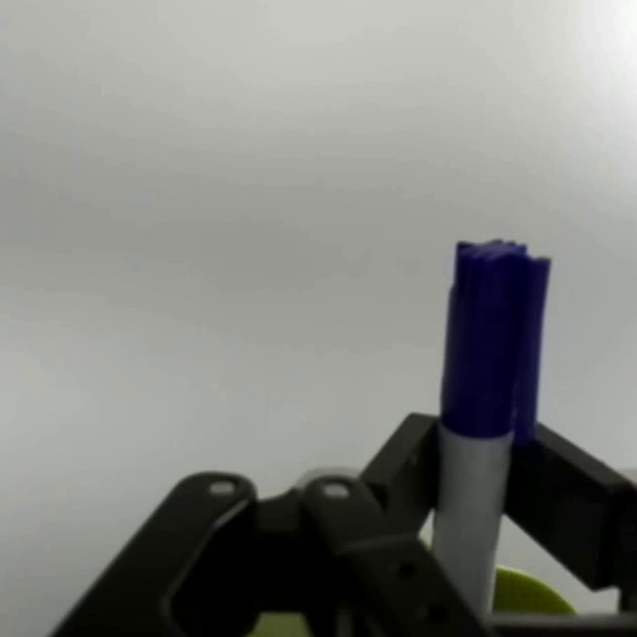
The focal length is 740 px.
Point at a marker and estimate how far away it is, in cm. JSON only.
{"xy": [499, 280], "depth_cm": 13.6}
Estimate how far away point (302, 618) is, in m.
0.12
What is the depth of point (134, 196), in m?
0.28
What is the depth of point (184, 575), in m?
0.10
